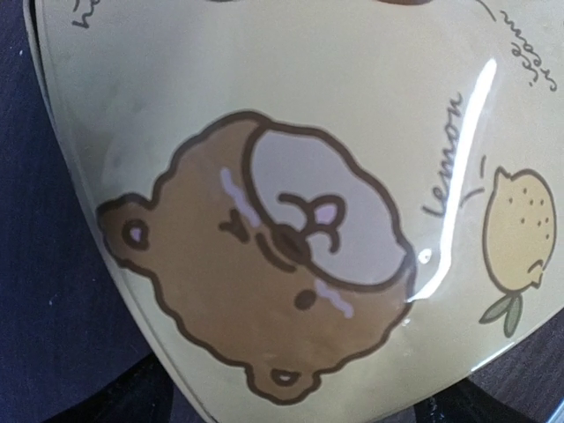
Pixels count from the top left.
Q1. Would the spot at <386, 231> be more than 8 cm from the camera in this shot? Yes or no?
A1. no

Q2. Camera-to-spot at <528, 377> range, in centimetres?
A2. 14.9 cm

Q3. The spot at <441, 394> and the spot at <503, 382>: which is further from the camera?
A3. the spot at <503, 382>

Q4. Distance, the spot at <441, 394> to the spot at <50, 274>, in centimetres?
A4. 17.9 cm

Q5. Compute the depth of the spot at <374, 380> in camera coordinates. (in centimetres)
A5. 5.9 cm

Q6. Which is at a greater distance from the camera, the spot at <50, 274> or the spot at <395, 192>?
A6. the spot at <50, 274>

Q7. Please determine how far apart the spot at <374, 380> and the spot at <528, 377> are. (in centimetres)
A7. 19.9 cm

